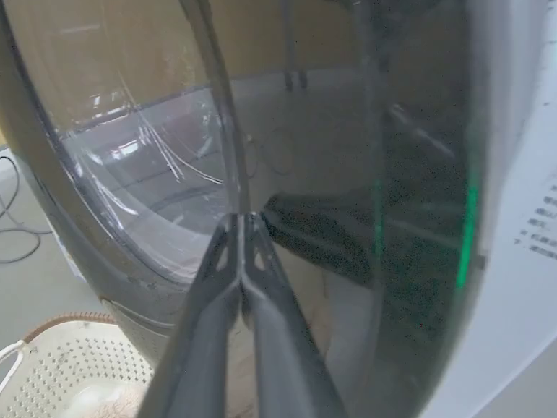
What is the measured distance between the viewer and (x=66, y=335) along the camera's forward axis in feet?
1.456

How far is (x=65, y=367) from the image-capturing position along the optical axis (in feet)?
1.553

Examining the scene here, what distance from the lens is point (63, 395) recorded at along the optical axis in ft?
1.603

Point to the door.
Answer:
(121, 164)

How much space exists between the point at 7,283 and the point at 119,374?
1.195ft

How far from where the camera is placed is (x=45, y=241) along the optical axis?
744 mm

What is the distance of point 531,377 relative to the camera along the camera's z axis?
61.6 cm

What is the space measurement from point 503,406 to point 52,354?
672mm

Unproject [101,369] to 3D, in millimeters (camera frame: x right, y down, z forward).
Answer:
(-256, 233, 485)

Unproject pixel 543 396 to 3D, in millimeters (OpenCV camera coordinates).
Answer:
(414, 294, 590)

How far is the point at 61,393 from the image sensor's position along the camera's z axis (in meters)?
0.484

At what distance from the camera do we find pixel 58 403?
48.2 cm

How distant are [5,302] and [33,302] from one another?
0.056 metres

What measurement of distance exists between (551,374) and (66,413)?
2.540 feet

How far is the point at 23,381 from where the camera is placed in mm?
426
